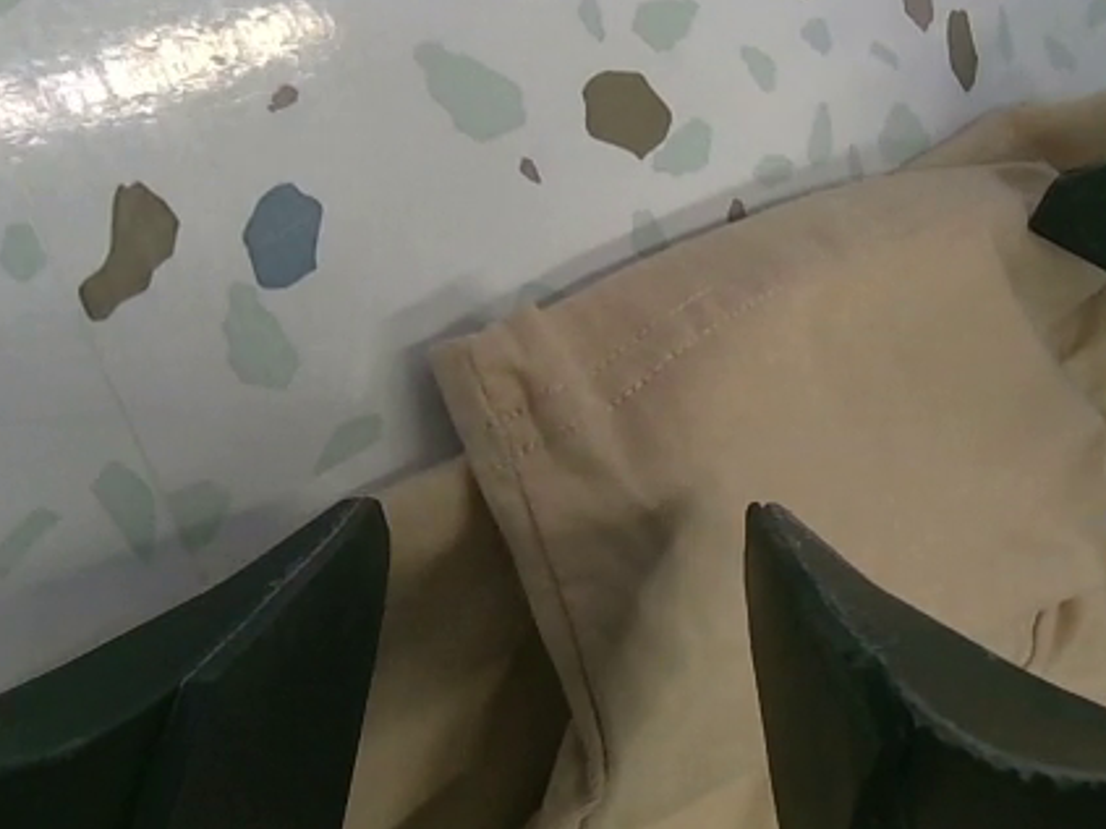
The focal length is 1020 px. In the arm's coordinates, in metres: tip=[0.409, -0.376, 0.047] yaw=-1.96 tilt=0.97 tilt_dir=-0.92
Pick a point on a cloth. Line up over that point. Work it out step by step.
Cloth: pixel (871, 356)
Spot straight below the gripper: (540, 512)
Error right in the image ≈ 0.072 m
Error up in the image ≈ 0.021 m
Image right, in the arm's axes = (cos(yaw), sin(yaw)) = (cos(-1.96), sin(-1.96)) = (-0.379, -0.925)
Image up, in the arm's axes = (-sin(yaw), cos(yaw)) = (0.925, -0.379)
Move = error right * image right + error up * image up = 0.072 * (-0.379, -0.925) + 0.021 * (0.925, -0.379) = (-0.008, -0.075) m
Target = tip + move = (0.409, -0.376) + (-0.008, -0.075) = (0.401, -0.451) m
Length of the move = sqrt((-0.008)^2 + (-0.075)^2) = 0.075 m
Lined up before moving (within 0.02 m)? 0.075 >= 0.02, so no
